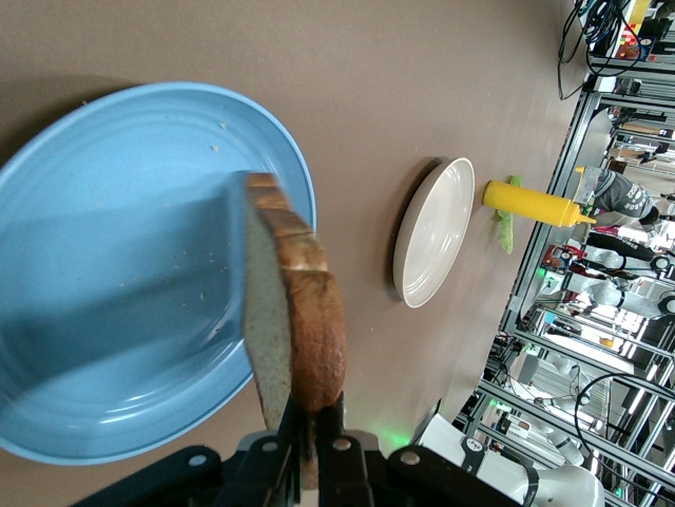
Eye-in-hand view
depth difference (the point at (x=448, y=147) farther than the point at (x=384, y=111)) (millimetres) = 158
